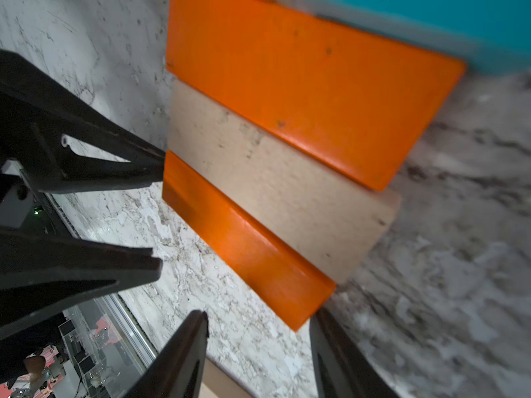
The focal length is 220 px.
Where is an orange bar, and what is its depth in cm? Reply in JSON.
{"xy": [294, 288], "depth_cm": 7.7}
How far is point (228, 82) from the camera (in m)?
0.071
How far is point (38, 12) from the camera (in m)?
0.175
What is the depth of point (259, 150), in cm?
7.1
